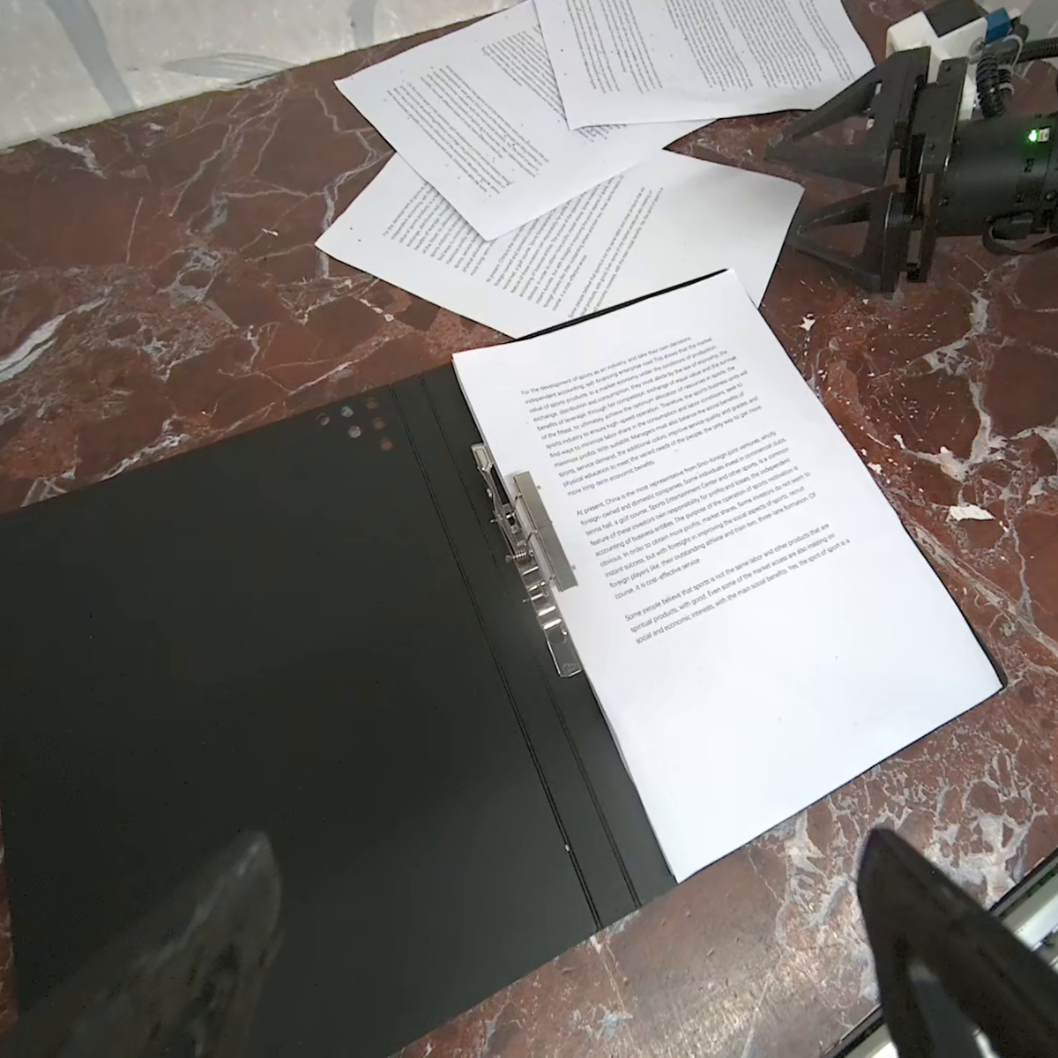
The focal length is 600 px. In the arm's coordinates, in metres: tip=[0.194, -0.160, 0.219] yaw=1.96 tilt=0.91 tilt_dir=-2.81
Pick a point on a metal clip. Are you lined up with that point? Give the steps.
Metal clip: pixel (527, 550)
Where the gripper would land if it went straight down: (529, 841)
Offset right in the picture: about -0.003 m
Offset up in the picture: about 0.137 m
Picture right, in the arm's axes = (cos(yaw), sin(yaw)) = (cos(1.96), sin(1.96)) = (-0.379, 0.925)
Picture up, in the arm's axes = (-sin(yaw), cos(yaw)) = (-0.925, -0.379)
Move = offset right * picture right + offset up * picture up = -0.003 * (-0.379, 0.925) + 0.137 * (-0.925, -0.379) = (-0.126, -0.055) m
Goal = tip + move = (0.194, -0.160) + (-0.126, -0.055) = (0.068, -0.215) m
Distance to move = sqrt((-0.126)^2 + (-0.055)^2) = 0.137 m
Lined up (within 0.02 m)? 0.137 >= 0.02, so no
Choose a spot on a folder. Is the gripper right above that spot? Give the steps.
Folder: pixel (272, 686)
Where the gripper would land if it went straight down: (529, 841)
Offset right in the picture: about -0.131 m
Offset up in the picture: about 0.067 m
Picture right, in the arm's axes = (cos(yaw), sin(yaw)) = (cos(1.96), sin(1.96)) = (-0.379, 0.925)
Picture up, in the arm's axes = (-sin(yaw), cos(yaw)) = (-0.925, -0.379)
Move = offset right * picture right + offset up * picture up = -0.131 * (-0.379, 0.925) + 0.067 * (-0.925, -0.379) = (-0.012, -0.147) m
Goal = tip + move = (0.194, -0.160) + (-0.012, -0.147) = (0.182, -0.307) m
Distance to move = sqrt((-0.012)^2 + (-0.147)^2) = 0.147 m
Lined up (within 0.02 m)? 0.147 >= 0.02, so no
